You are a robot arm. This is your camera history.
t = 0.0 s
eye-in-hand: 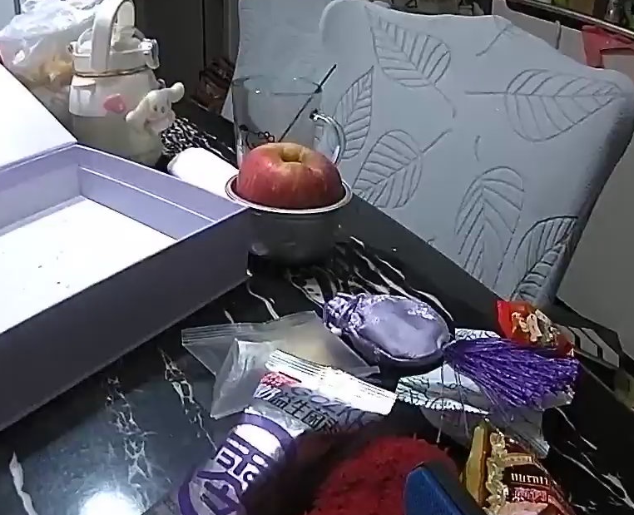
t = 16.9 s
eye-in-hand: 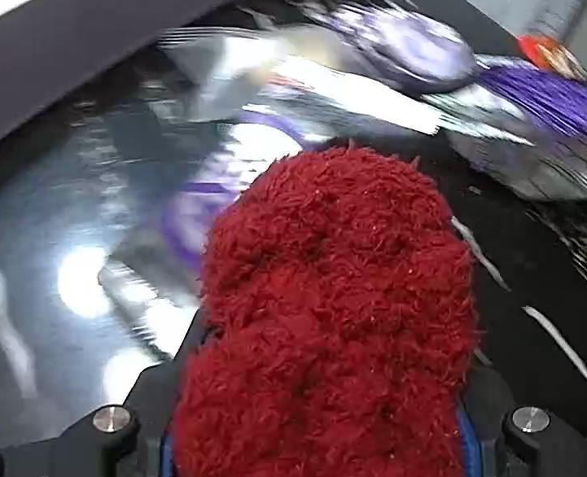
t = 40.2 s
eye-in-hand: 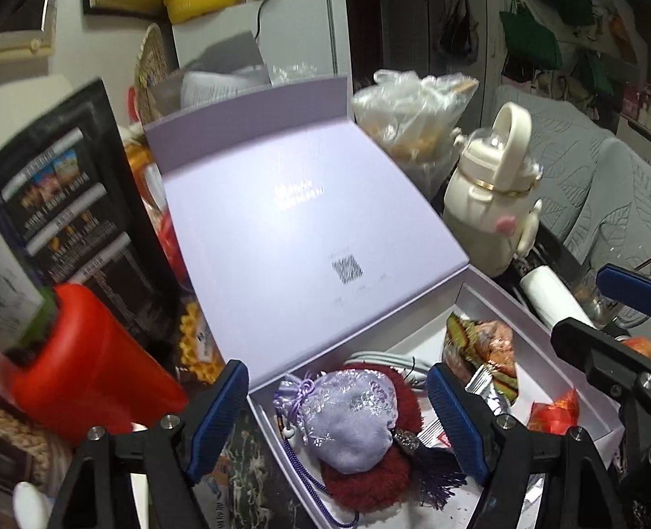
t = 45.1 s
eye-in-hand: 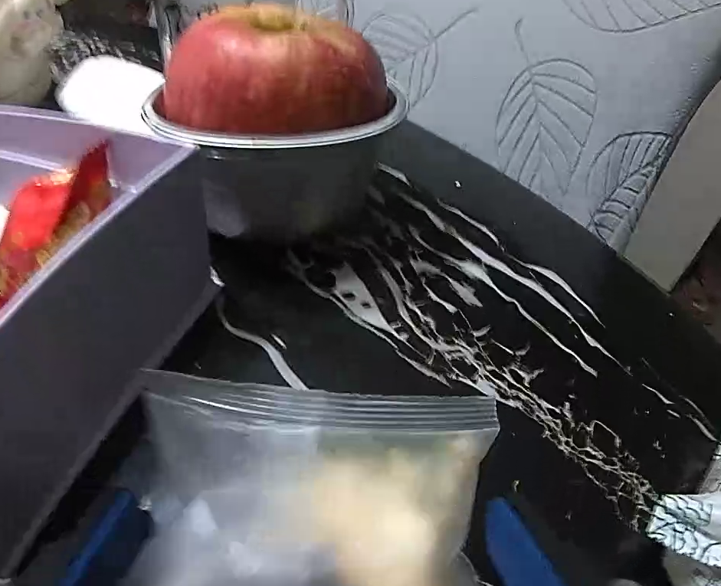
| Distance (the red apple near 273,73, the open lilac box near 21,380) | 4.2in |
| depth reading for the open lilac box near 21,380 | 3.1in |
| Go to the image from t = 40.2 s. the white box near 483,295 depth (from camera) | 9.1in |
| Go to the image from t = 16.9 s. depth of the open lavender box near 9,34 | 6.7in |
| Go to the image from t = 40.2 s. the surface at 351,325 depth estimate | 7.8in |
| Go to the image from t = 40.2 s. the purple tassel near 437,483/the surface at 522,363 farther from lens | The surface at 522,363 |
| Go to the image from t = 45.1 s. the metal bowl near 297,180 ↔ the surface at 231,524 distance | 4.1in |
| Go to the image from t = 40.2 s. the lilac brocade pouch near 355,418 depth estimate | 5.3in |
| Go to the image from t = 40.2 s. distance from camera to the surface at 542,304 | 9.3in |
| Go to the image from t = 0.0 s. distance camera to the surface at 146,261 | 11.1in |
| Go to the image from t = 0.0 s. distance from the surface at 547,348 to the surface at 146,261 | 10.2in |
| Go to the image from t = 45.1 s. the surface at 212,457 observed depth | 4.6in |
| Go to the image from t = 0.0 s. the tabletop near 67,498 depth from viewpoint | 7.9in |
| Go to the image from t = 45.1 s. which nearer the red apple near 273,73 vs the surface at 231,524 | The surface at 231,524 |
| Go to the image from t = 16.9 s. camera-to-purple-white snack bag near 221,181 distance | 5.9in |
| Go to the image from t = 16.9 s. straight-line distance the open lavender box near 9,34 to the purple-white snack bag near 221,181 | 4.7in |
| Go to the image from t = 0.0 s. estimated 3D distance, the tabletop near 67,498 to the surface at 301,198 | 9.7in |
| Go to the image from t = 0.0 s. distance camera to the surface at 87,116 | 18.3in |
